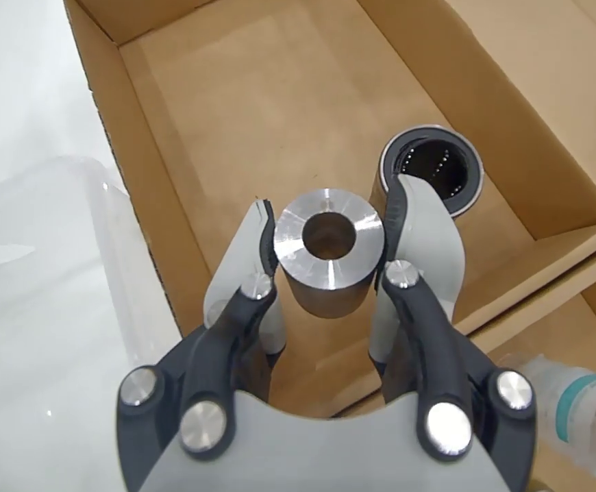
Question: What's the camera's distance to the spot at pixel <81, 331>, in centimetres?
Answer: I'd estimate 24.3 cm.

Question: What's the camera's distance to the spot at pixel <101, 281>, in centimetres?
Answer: The camera is 24.6 cm from the spot at pixel <101, 281>.

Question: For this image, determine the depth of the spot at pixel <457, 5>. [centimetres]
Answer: Close to 17.0 cm.

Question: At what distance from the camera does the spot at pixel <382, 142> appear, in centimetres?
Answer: Estimated at 22.8 cm.

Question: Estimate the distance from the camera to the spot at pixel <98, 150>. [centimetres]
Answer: Its depth is about 26.5 cm.

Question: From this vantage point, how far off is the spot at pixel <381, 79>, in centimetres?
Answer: Estimated at 23.5 cm.

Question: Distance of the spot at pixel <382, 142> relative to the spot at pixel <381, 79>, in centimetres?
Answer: That's roughly 5.5 cm.

